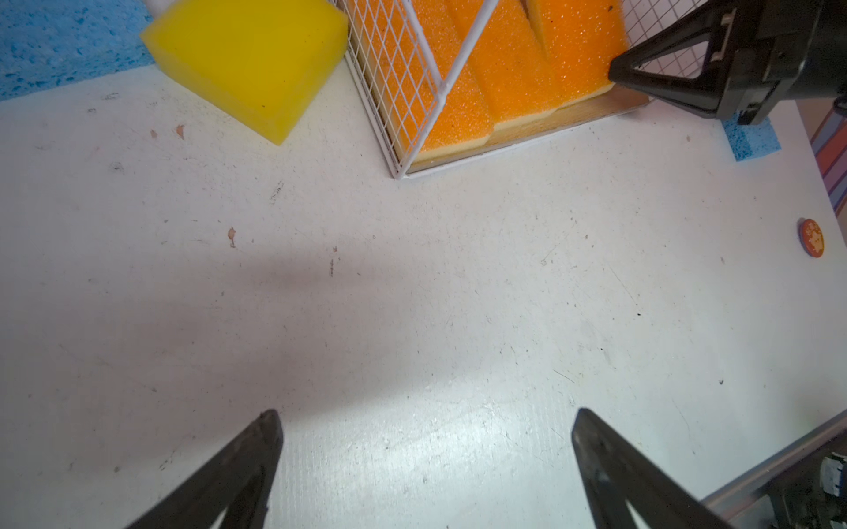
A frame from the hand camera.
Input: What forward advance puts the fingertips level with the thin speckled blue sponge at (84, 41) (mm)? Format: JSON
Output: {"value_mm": 121}
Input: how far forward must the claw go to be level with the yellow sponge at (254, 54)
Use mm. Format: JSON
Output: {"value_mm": 136}
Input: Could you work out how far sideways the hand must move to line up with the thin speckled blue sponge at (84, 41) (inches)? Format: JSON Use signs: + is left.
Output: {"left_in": 6.8}
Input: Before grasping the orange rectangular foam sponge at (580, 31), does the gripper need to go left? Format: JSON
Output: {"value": false}
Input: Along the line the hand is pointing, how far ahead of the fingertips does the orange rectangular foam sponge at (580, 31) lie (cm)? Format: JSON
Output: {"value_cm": 23.2}
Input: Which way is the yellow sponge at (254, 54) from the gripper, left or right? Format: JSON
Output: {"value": "left"}
